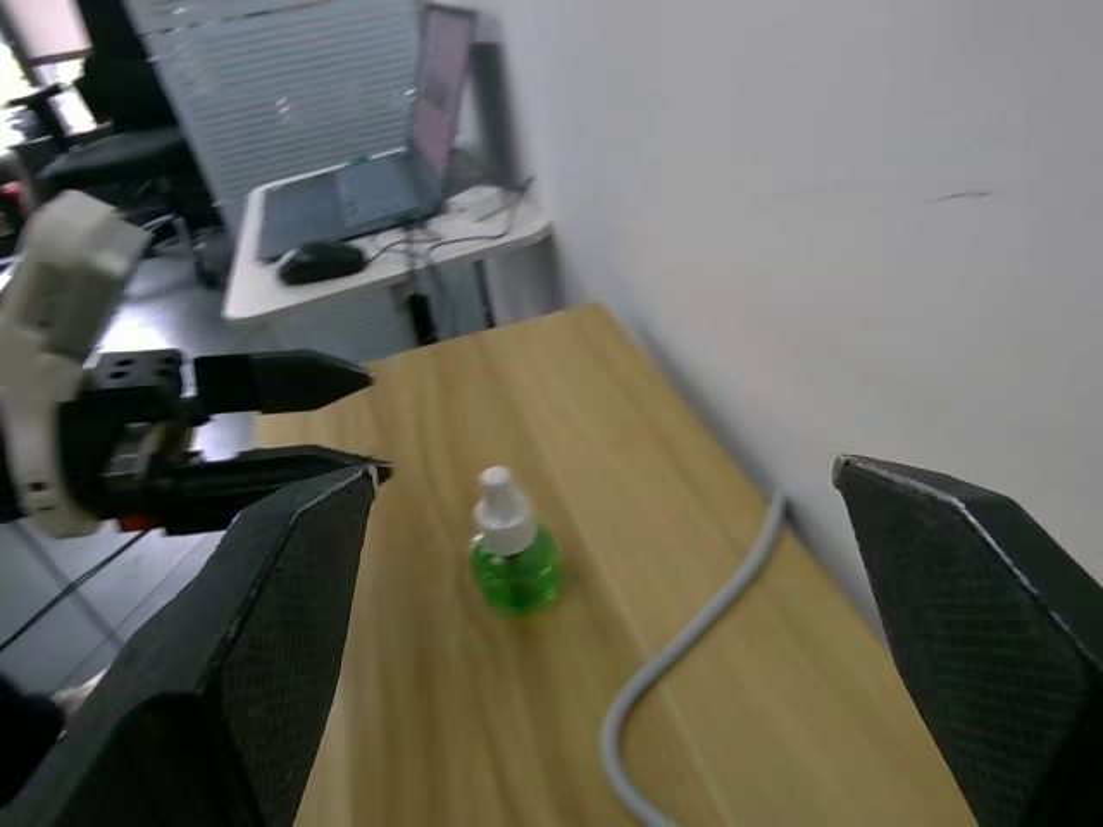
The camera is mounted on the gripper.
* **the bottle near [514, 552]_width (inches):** 1.4
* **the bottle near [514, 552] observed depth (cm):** 32.0
